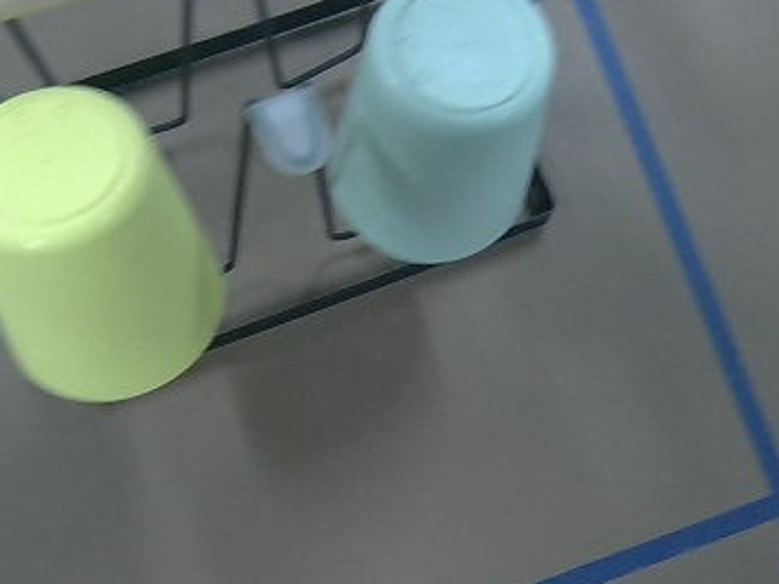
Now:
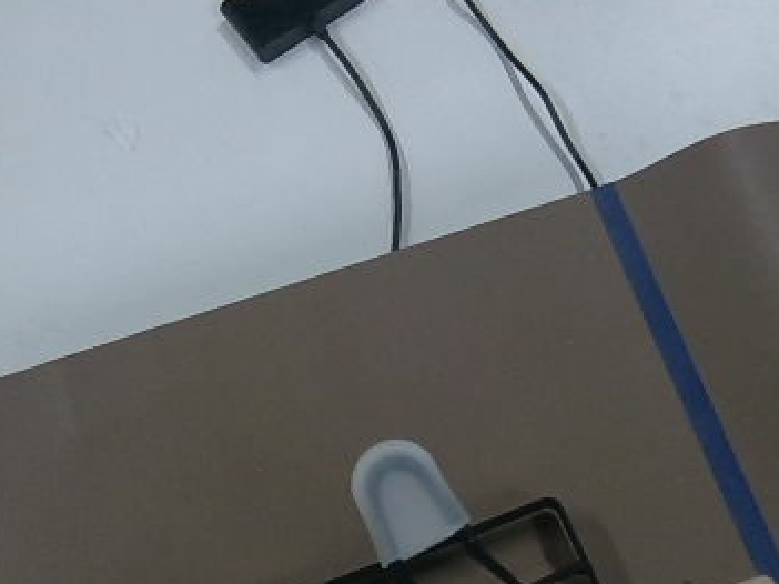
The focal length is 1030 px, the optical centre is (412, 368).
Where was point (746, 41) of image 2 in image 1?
out of view
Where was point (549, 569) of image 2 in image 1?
hidden
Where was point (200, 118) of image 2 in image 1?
out of view
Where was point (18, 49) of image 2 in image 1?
out of view
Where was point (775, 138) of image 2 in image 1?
out of view
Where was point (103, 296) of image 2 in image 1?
out of view
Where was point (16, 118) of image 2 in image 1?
out of view
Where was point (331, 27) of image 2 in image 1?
out of view
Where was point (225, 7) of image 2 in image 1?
out of view
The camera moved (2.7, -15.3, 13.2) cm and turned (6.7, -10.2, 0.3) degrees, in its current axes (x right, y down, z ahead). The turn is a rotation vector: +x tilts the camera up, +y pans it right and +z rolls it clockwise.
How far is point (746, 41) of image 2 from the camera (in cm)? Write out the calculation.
In image 1: out of view, so can't triangulate
Depth by eye ~ 56.3 cm
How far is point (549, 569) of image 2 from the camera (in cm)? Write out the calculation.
In image 1: hidden, so can't triangulate
Depth by eye ~ 36.8 cm
